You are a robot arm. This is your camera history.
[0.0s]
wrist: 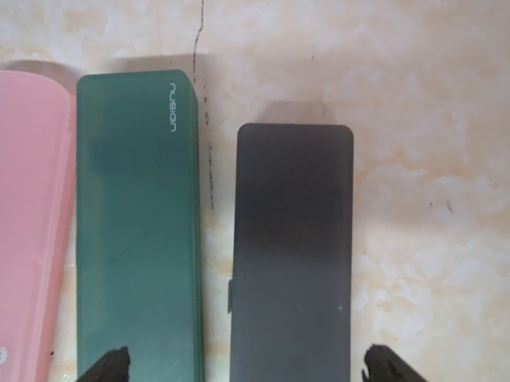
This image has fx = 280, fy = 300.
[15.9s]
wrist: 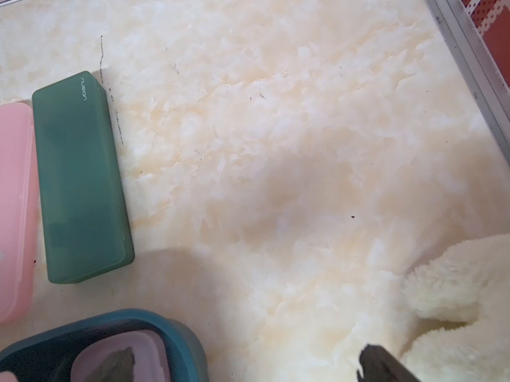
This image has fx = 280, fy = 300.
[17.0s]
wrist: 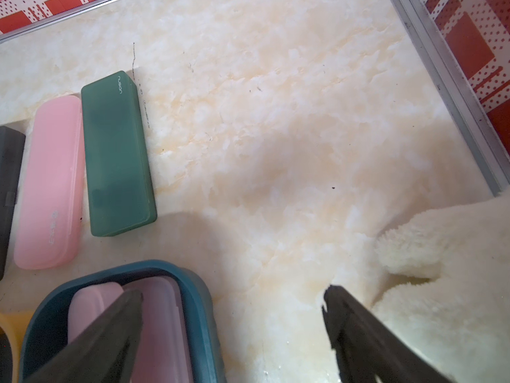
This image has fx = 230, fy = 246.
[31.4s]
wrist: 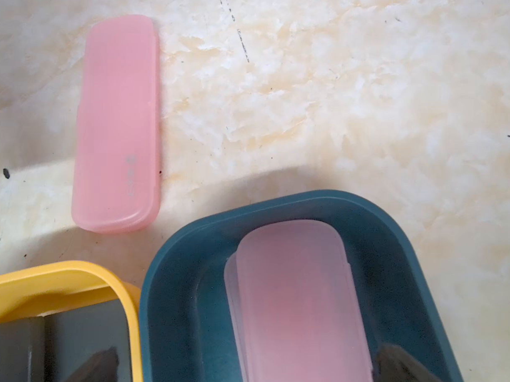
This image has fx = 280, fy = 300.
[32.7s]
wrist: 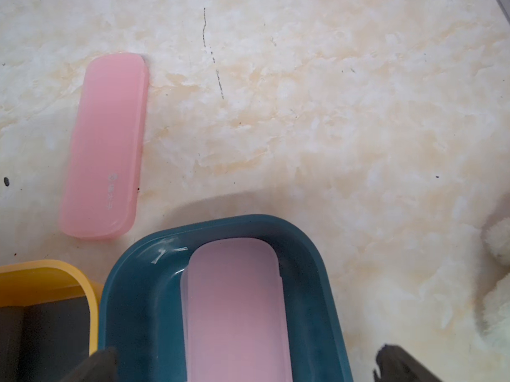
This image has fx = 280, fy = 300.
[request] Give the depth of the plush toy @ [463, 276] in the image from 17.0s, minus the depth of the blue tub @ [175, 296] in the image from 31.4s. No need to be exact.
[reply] -6 centimetres
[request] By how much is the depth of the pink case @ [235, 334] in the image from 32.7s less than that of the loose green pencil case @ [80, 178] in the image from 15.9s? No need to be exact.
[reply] 6 centimetres
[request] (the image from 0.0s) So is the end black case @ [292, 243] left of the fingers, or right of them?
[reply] right
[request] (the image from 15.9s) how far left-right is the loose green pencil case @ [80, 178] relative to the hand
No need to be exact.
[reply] 17 centimetres left
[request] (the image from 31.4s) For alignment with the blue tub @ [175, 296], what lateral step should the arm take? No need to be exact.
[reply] 6 centimetres left
